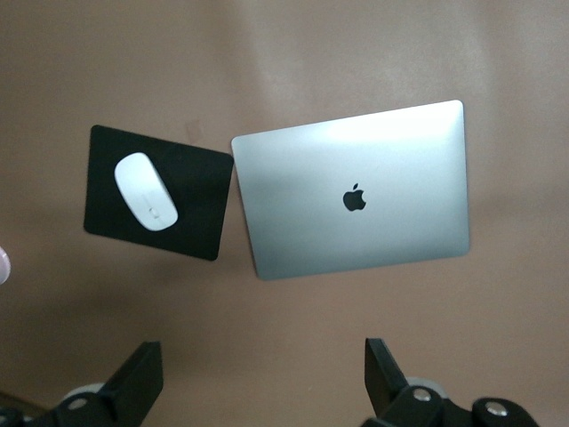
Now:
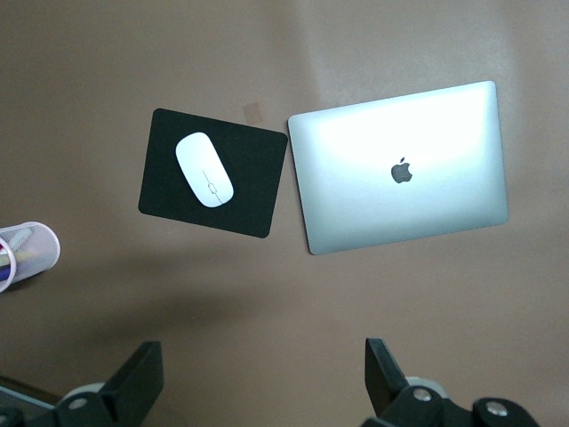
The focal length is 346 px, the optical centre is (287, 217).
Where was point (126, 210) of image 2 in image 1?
[72, 229]
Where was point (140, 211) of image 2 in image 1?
[86, 230]
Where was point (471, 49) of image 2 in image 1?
[438, 62]
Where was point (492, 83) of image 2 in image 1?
[459, 102]
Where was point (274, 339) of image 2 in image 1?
[225, 357]
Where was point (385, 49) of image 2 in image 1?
[340, 61]
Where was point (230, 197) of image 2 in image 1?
[174, 220]
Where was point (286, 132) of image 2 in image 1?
[231, 154]
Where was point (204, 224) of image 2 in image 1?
[151, 245]
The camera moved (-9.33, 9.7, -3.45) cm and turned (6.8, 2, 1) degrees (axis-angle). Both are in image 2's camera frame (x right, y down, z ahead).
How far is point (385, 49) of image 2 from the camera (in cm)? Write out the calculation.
In image 1: (340, 61)
Lens distortion: small
Without the rotation = (340, 61) rotated by (-6.8, -2, -1) degrees = (323, 108)
Parallax in x = 323 - 385 = -62 px
Pixels from centre = 323 - 287 = 36 px
Depth = (focal length · move right - pixels from centre · move ahead) / parallax = (346 · (-9.33) - 36 · (-3.45)) / (-62) = (-3228.18 - (-124.2)) / (-62) = -3103.98 / (-62) = 50.1 cm
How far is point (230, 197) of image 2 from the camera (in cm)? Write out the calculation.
In image 1: (174, 220)
Lens distortion: small
Without the rotation = (174, 220) rotated by (-6.8, -2, -1) degrees = (160, 264)
Parallax in x = 160 - 230 = -70 px
Pixels from centre = 160 - 287 = -127 px
Depth = (focal length · move right - pixels from centre · move ahead) / parallax = (346 · (-9.33) - (-127) · (-3.45)) / (-70) = (-3228.18 - 438.15) / (-70) = -3666.33 / (-70) = 52.4 cm
